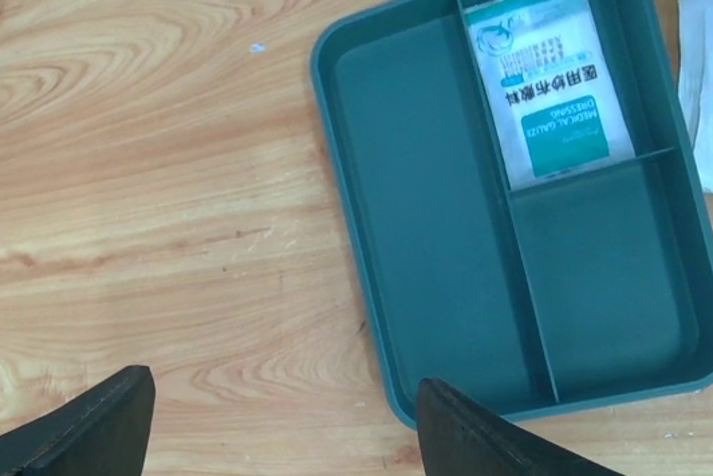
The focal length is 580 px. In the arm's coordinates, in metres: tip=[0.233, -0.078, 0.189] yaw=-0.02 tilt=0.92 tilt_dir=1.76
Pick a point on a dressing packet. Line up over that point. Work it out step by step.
Dressing packet: at (536, 47)
Where the gripper would land: (370, 354)
Offset right in the image ≈ 0.083 m
Offset up in the image ≈ 0.157 m
Image right, in the arm's axes = (cos(yaw), sin(yaw)) = (cos(-0.02), sin(-0.02)) = (1.000, -0.020)
Image up, in the arm's axes = (-sin(yaw), cos(yaw)) = (0.020, 1.000)
Move = offset right * image right + offset up * image up = 0.083 * (1.000, -0.020) + 0.157 * (0.020, 1.000) = (0.086, 0.155) m
Goal = tip + move = (0.233, -0.078) + (0.086, 0.155) = (0.319, 0.077) m
Length of the move = sqrt(0.086^2 + 0.155^2) = 0.177 m
Lined up to begin with (within 0.02 m)? 0.177 >= 0.02, so no
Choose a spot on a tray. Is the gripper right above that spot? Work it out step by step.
Tray: at (544, 291)
Where the gripper would land: (370, 354)
Offset right in the image ≈ 0.088 m
Offset up in the image ≈ 0.035 m
Image right, in the arm's axes = (cos(yaw), sin(yaw)) = (cos(-0.02), sin(-0.02)) = (1.000, -0.020)
Image up, in the arm's axes = (-sin(yaw), cos(yaw)) = (0.020, 1.000)
Move = offset right * image right + offset up * image up = 0.088 * (1.000, -0.020) + 0.035 * (0.020, 1.000) = (0.089, 0.033) m
Goal = tip + move = (0.233, -0.078) + (0.089, 0.033) = (0.322, -0.045) m
Length of the move = sqrt(0.089^2 + 0.033^2) = 0.095 m
Lined up (within 0.02 m)? 0.095 >= 0.02, so no
